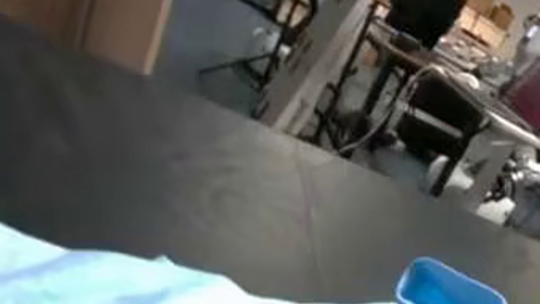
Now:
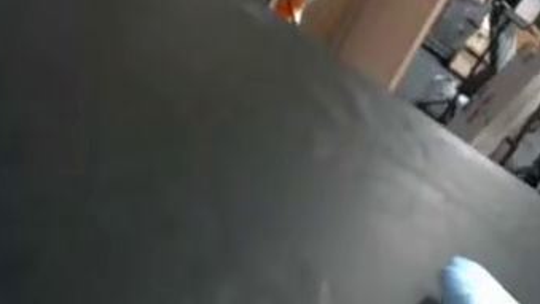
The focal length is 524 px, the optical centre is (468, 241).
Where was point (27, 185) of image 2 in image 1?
out of view
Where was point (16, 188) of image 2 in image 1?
out of view
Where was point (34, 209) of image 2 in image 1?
out of view
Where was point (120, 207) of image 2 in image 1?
out of view
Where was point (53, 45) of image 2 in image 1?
out of view
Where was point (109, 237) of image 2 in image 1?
out of view
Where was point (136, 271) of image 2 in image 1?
out of view
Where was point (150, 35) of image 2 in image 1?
out of view
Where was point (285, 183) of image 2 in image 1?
out of view
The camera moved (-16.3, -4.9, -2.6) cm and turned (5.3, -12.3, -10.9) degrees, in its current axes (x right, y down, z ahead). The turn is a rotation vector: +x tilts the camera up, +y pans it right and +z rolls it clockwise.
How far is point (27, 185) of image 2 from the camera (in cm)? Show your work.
Same point in image 1: out of view, so can't triangulate
Depth by eye ≈ 18.9 cm
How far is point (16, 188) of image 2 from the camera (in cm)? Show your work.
Same point in image 1: out of view, so can't triangulate
Depth by eye ≈ 18.5 cm
